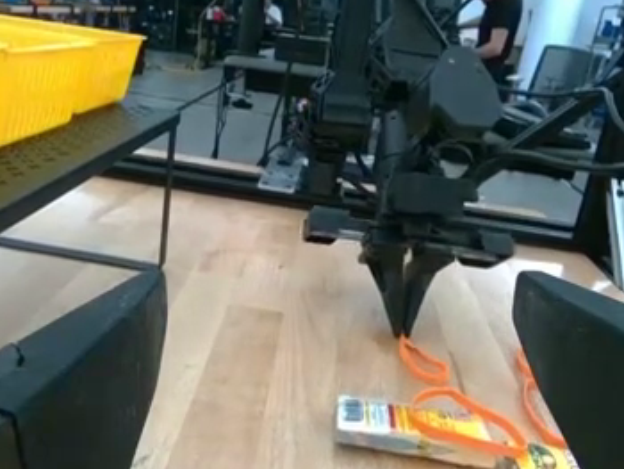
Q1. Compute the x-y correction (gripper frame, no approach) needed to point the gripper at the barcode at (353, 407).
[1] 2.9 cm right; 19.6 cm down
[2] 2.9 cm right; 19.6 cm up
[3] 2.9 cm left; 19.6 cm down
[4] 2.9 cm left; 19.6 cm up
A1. [1] 2.9 cm right; 19.6 cm down

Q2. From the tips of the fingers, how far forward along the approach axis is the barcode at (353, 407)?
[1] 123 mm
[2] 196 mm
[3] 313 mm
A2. [2] 196 mm

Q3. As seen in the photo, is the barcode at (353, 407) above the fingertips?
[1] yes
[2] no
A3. [2] no

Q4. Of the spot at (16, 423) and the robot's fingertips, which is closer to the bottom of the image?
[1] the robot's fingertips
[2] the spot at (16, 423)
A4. [2] the spot at (16, 423)

